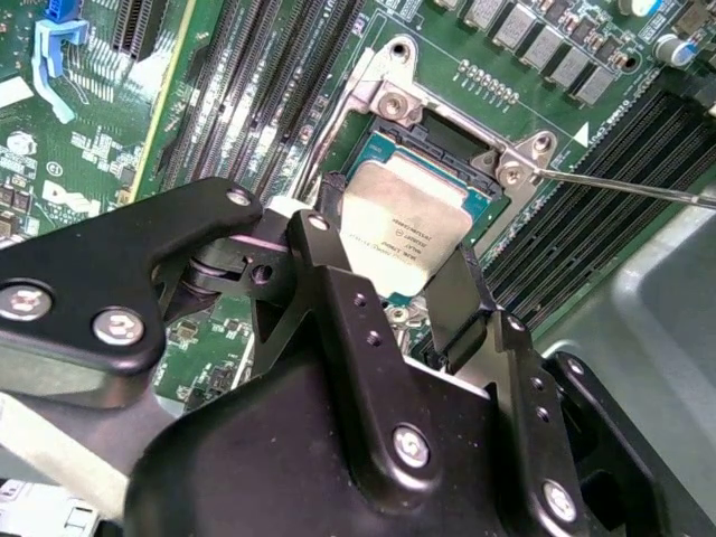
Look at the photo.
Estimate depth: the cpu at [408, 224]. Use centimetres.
around 14.8 centimeters
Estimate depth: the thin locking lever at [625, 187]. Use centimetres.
around 11.6 centimeters
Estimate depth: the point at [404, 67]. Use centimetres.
around 13.0 centimeters
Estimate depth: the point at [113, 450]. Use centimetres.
around 5.7 centimeters
